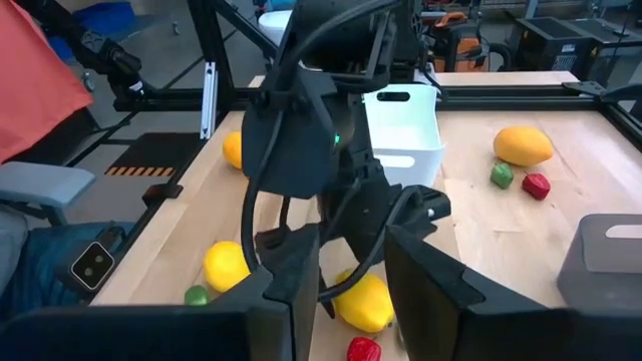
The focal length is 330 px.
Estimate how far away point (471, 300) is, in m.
0.06
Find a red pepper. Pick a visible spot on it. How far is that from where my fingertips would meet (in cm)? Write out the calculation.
Where the fingertips would meet: at (353, 238), depth ≈ 10.9 cm
Red pepper: at (536, 185), depth ≈ 43.5 cm
Ahead = object depth − fingertip depth = 43.5 − 10.9 = 32.6 cm
Right of the fingertips ≈ 27.9 cm
Down from the fingertips ≈ -1.6 cm
Straight-line distance = √(ahead² + right² + down²) = √(32.6² + 27.9² + (-1.6)²) = 42.9 cm
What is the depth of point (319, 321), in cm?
33.3
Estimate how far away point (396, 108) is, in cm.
57.3
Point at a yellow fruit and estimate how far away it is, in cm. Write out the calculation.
Location: (523, 145)
Edge pixels: (523, 126), (523, 165)
Size in pixels = 165 − 126 = 39 px
Actual size ≈ 5.8 cm
Distance = focal length × actual size ÷ size in pixels = 330 × 5.8 ÷ 39 = 49.1 cm
